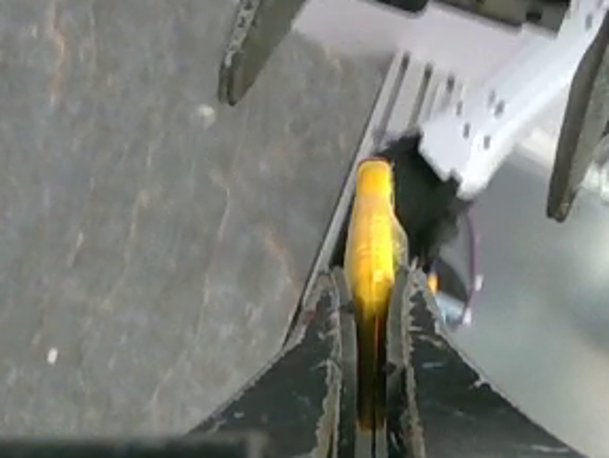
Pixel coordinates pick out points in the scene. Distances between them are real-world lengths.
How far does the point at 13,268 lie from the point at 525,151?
57.0 centimetres

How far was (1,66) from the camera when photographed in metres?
0.735

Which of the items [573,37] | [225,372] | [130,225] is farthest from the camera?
[130,225]

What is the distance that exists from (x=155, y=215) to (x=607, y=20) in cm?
53.8

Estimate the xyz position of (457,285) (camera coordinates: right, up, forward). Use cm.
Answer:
(14.5, -5.2, 78.1)

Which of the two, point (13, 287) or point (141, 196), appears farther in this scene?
point (141, 196)

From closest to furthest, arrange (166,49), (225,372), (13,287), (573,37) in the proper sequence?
(225,372)
(573,37)
(13,287)
(166,49)

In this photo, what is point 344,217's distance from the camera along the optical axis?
2.559ft

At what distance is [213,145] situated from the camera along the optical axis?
0.774 metres

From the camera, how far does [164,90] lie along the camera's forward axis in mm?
789

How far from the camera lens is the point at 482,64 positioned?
3.089 ft

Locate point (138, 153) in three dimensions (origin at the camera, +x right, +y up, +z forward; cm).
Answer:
(-14.2, 6.6, 73.7)

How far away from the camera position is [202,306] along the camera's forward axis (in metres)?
0.674

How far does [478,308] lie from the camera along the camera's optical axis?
2.548 ft

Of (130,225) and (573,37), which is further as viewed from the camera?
(130,225)

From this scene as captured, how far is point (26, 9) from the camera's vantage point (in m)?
0.783

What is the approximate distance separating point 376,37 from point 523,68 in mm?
366

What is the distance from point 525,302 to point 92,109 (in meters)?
0.442

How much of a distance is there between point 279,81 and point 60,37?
0.213 metres

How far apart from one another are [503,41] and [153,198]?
441 millimetres

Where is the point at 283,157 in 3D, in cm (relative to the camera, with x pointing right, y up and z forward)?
(-1.9, 6.9, 79.8)

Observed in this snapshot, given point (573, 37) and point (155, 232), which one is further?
point (155, 232)

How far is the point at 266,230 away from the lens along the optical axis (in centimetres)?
74.1
